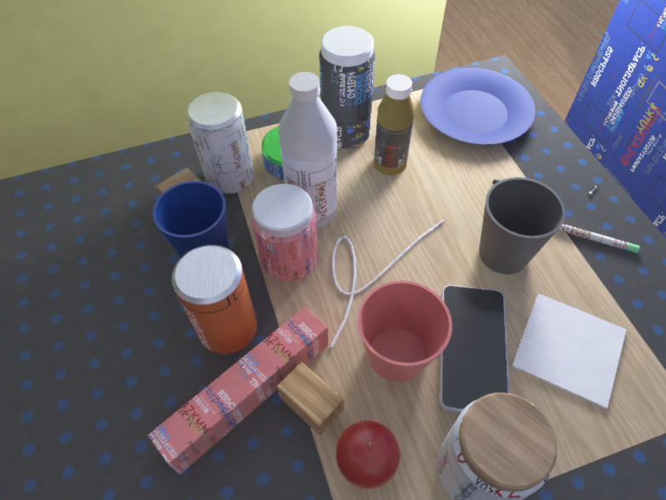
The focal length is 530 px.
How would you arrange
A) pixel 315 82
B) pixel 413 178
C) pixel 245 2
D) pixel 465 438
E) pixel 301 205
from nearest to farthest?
pixel 465 438, pixel 315 82, pixel 301 205, pixel 413 178, pixel 245 2

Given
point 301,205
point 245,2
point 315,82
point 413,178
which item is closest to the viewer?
point 315,82

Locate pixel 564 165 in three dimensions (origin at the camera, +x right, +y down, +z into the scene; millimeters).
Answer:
(322, -117, 738)

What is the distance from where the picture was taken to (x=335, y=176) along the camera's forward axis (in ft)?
2.07

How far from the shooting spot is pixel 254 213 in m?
0.56

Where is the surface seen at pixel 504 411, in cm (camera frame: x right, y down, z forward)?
(14.0, 13.2, 43.4)

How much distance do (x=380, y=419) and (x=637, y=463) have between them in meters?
0.25

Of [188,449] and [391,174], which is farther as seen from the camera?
[391,174]

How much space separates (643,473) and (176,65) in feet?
2.95

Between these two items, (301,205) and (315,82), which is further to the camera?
(301,205)

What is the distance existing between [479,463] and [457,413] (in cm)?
13.6

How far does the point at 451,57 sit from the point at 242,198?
1824 mm

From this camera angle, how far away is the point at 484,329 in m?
0.59

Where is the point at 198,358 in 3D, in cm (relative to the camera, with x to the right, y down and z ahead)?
(-14.7, 11.9, 58.3)

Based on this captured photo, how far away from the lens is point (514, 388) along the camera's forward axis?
0.56 metres

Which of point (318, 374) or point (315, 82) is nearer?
point (315, 82)

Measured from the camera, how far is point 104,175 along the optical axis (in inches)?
28.95

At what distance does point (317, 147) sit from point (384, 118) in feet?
0.43

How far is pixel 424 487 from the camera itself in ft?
1.66

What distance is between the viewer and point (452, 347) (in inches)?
22.79

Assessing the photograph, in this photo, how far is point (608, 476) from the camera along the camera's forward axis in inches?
20.13

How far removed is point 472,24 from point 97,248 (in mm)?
2196

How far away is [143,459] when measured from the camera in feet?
1.72
